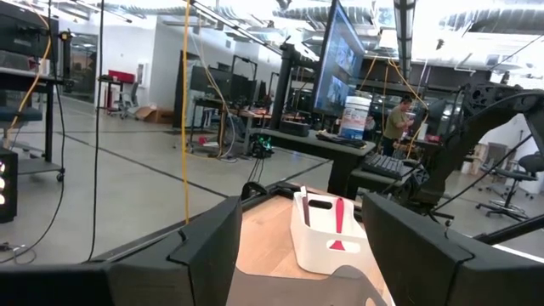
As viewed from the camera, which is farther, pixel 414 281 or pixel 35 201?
pixel 35 201

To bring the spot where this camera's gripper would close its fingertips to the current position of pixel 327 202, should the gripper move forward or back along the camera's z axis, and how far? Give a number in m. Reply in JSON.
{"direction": "forward", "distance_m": 0.529}

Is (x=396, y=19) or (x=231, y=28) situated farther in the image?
(x=231, y=28)

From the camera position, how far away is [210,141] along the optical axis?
5.091m

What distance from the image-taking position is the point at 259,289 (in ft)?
1.128

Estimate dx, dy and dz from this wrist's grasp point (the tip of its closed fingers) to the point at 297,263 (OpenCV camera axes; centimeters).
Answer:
(3.2, 16.9, 37.3)

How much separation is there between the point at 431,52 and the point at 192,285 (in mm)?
5655

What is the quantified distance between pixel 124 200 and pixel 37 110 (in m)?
1.080

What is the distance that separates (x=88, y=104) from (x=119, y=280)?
265.44 inches

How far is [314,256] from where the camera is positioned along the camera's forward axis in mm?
460

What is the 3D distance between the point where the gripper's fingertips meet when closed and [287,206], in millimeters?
660

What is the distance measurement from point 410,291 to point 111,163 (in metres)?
3.916

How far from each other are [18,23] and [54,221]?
143.2 centimetres

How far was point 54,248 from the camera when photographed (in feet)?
5.460

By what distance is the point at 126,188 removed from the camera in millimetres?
2775

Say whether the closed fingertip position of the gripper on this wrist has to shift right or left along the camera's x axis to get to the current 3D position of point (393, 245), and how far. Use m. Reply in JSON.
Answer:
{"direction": "right", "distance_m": 0.026}

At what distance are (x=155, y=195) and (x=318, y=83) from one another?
7.377 ft

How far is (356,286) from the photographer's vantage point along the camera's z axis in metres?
0.341

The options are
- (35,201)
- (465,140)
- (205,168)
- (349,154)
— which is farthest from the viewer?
(205,168)

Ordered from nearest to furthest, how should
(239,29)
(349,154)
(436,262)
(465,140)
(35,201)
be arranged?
(436,262), (465,140), (349,154), (35,201), (239,29)

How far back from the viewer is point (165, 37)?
581.7cm

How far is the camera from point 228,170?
411.3cm

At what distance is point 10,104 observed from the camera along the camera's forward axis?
86.91 inches

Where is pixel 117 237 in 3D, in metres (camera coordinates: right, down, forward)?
(-1.098, 0.573, 1.915)

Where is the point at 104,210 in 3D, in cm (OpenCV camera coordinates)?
(-139.5, 44.9, 225.0)

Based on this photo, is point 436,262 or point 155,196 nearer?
point 436,262

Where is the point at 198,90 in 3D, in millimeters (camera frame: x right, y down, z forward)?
(-1330, -1149, 4829)
